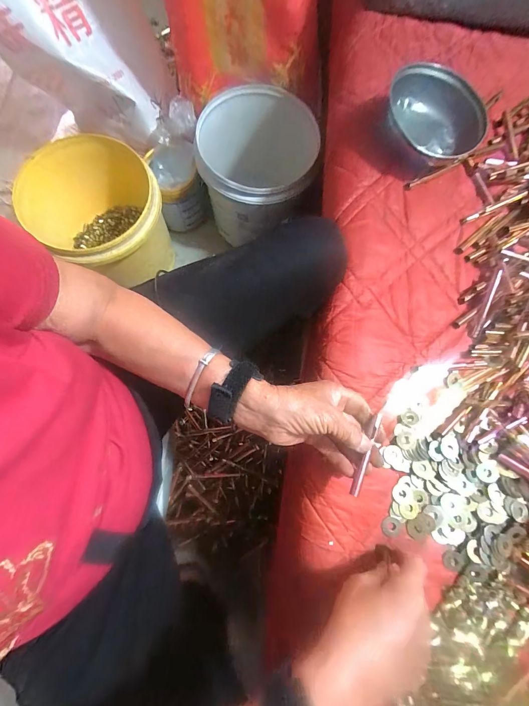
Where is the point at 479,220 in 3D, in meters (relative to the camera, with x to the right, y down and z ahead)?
(0.298, -0.184, 0.428)

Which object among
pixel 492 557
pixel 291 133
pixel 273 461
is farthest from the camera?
pixel 291 133

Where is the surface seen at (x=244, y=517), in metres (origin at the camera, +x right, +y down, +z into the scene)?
(-0.043, 0.346, 0.651)

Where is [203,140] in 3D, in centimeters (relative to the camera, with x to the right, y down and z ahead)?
(-15.0, -51.8, 75.3)

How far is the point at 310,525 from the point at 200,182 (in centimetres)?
72.3

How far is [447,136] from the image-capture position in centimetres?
45.6

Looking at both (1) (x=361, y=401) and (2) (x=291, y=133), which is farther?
(2) (x=291, y=133)

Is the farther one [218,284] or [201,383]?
[218,284]

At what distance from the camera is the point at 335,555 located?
13.28 inches

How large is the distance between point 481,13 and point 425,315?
0.50 m

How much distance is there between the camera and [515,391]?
37.1 cm

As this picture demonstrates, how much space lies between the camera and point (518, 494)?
34.9cm

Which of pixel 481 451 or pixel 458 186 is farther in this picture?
pixel 458 186

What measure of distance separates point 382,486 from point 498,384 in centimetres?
19.7

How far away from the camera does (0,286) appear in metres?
0.20

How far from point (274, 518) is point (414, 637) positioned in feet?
1.53

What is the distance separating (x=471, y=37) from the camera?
1.645 ft

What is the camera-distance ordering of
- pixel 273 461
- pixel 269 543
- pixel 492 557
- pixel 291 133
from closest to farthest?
pixel 492 557, pixel 273 461, pixel 269 543, pixel 291 133

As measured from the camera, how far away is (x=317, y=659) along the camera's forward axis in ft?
0.74

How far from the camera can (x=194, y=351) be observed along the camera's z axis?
1.009ft

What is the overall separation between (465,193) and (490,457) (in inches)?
14.25

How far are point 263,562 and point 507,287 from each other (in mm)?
711

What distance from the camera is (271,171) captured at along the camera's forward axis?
0.89m
